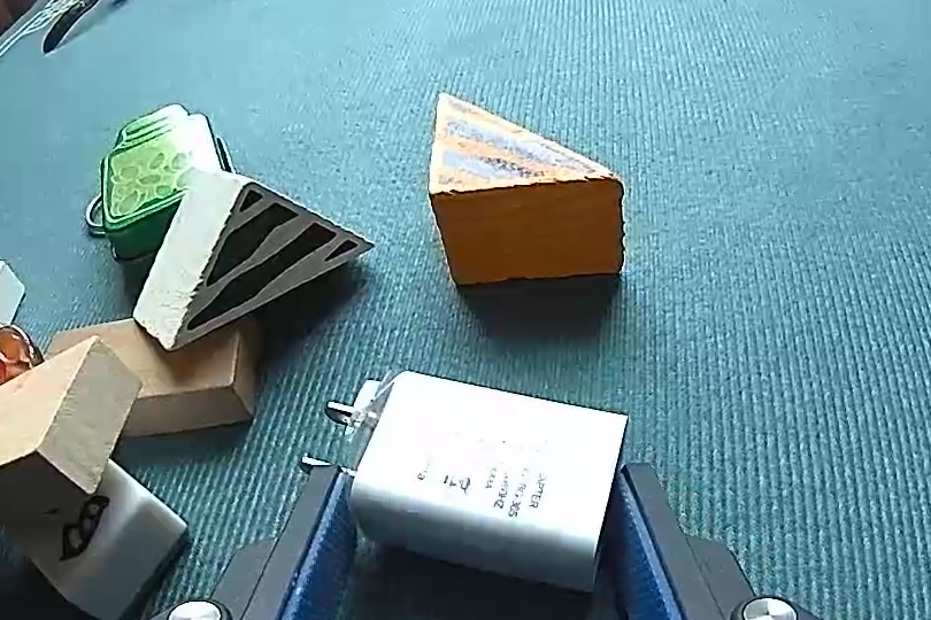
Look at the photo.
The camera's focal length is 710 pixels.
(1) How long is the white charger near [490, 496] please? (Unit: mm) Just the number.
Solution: 43
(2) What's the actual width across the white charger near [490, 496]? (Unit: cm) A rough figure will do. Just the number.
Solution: 3
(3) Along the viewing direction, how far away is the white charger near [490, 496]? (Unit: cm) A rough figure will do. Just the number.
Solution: 11
